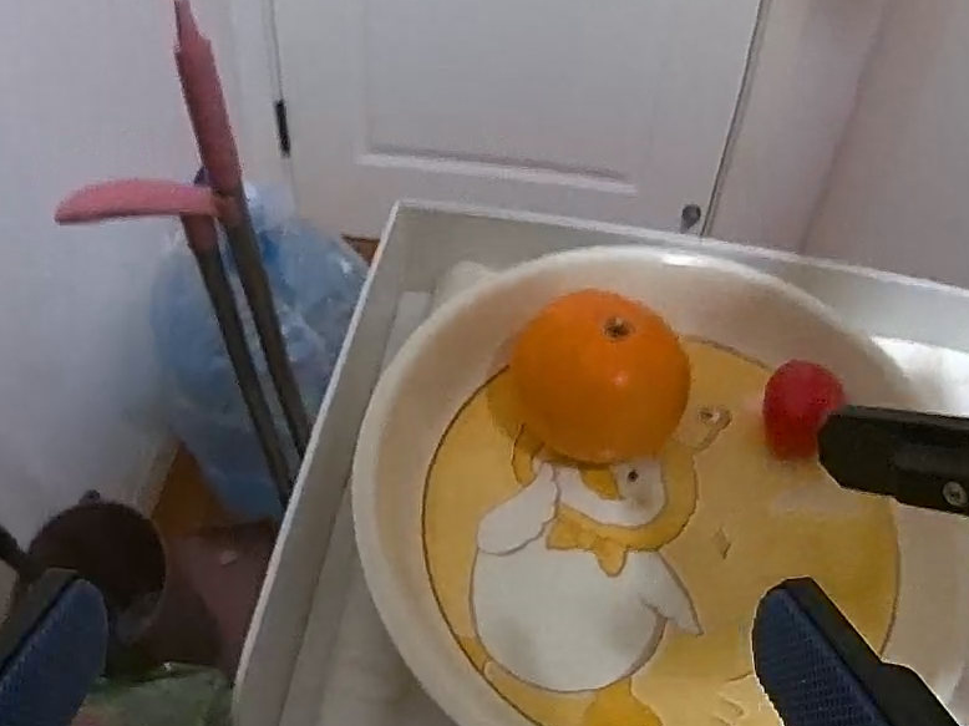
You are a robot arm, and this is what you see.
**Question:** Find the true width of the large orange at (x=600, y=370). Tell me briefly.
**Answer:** 0.055 m or so.

